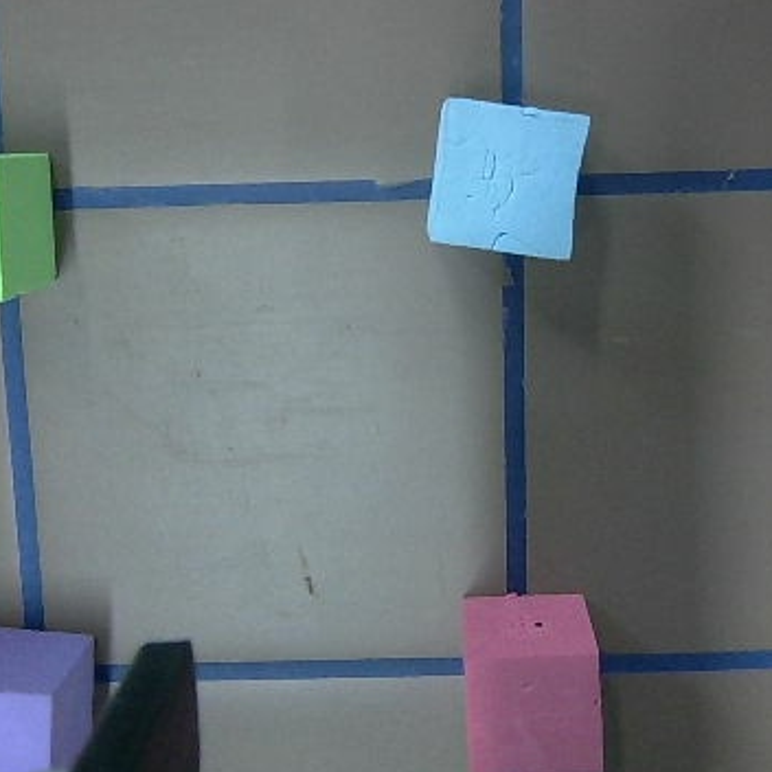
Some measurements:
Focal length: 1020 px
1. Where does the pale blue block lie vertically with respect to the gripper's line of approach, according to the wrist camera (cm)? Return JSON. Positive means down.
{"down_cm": -8.3}
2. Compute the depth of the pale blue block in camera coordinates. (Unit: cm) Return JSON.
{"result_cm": 41.2}
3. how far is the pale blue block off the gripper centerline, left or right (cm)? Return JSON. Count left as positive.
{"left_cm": -2.0}
